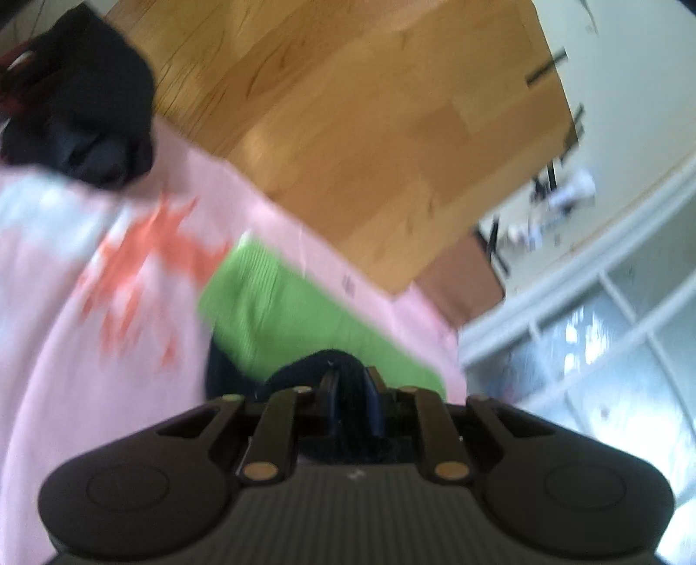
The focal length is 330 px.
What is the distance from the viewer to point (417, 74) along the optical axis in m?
0.393

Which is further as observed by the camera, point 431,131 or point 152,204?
point 431,131

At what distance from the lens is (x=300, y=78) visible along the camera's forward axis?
14.70 inches

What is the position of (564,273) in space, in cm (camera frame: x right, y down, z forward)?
(61.1, -8.2, 80.6)

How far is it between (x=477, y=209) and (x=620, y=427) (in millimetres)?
729

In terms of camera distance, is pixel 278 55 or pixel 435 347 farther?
pixel 435 347

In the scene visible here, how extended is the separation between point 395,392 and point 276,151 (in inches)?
17.63

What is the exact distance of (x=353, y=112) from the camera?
0.426 metres

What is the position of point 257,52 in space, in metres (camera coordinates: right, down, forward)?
(-0.133, -0.337, 0.329)

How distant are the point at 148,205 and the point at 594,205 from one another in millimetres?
986

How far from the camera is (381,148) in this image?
479mm

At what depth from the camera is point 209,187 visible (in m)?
0.354

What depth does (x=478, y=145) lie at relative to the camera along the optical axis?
50.2 cm

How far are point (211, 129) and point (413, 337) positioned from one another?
0.524 m

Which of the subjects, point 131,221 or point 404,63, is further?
point 404,63

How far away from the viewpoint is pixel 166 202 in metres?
0.267

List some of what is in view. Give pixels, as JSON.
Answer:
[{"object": "dark navy fabric garment", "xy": [305, 370]}]

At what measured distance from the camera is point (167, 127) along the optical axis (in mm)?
346
